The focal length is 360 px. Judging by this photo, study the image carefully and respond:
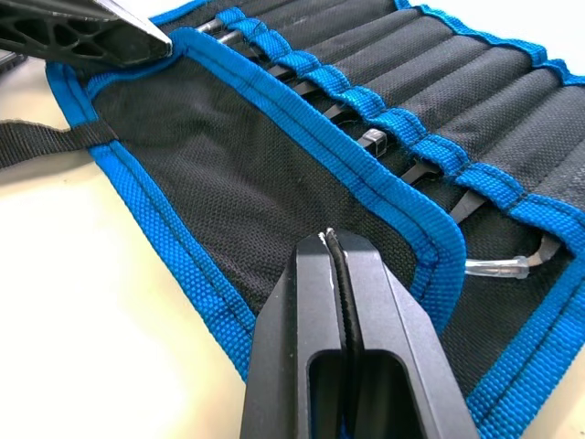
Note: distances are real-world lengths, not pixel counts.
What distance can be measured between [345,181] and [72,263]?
8.8cm

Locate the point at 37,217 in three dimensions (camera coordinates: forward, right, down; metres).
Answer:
(0.121, -0.088, 0.000)

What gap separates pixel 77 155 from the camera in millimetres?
134

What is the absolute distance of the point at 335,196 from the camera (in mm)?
108

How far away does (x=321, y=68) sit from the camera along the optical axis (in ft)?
0.447

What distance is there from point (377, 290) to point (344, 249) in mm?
14

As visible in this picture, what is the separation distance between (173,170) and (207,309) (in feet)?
0.165

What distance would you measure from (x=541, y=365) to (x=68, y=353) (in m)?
0.119

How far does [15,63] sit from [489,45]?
0.709ft

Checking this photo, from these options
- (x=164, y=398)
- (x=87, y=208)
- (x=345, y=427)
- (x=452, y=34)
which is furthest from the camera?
(x=452, y=34)

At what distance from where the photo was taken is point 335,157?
111 mm

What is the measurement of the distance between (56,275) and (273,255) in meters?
0.069

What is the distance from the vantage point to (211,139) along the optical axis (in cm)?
12.6

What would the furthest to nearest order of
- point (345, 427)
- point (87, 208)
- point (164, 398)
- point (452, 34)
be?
point (452, 34)
point (87, 208)
point (164, 398)
point (345, 427)

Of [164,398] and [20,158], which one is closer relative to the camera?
[164,398]

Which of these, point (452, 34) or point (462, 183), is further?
point (452, 34)

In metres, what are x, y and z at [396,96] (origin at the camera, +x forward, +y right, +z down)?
(0.127, 0.037, -0.043)

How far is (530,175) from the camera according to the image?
10.6cm

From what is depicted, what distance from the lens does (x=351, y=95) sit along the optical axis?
127mm

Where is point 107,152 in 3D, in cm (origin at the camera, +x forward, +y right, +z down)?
(12.7, -6.7, -2.3)

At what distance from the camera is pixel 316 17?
0.538 ft

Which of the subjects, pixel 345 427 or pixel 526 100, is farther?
pixel 526 100

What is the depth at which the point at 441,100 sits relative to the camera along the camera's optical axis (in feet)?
0.407
